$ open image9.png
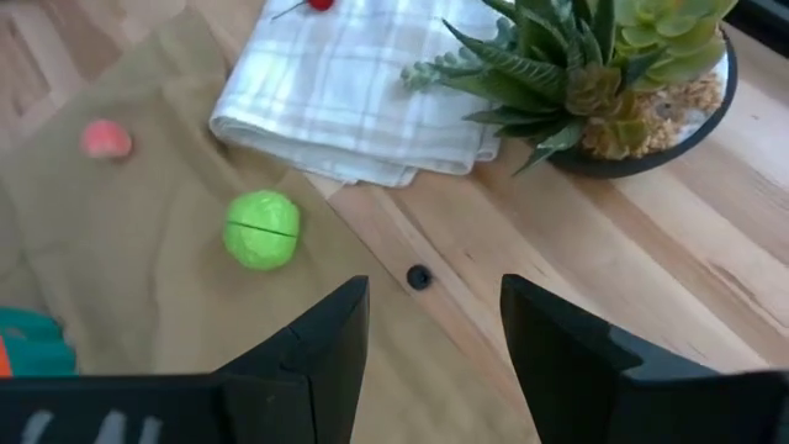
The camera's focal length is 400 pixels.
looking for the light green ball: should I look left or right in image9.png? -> Left
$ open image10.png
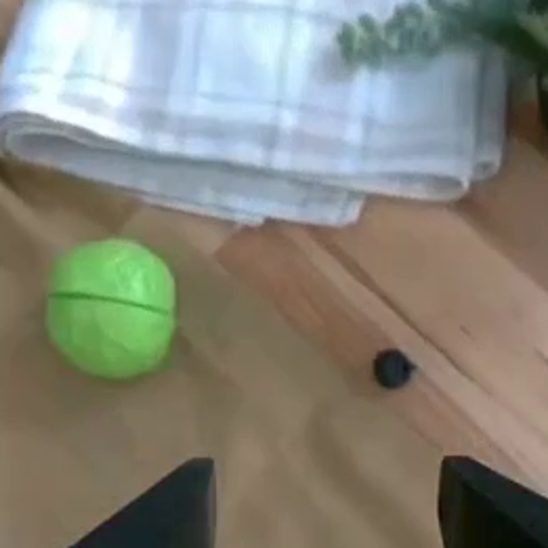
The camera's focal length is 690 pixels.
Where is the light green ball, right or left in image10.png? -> Left
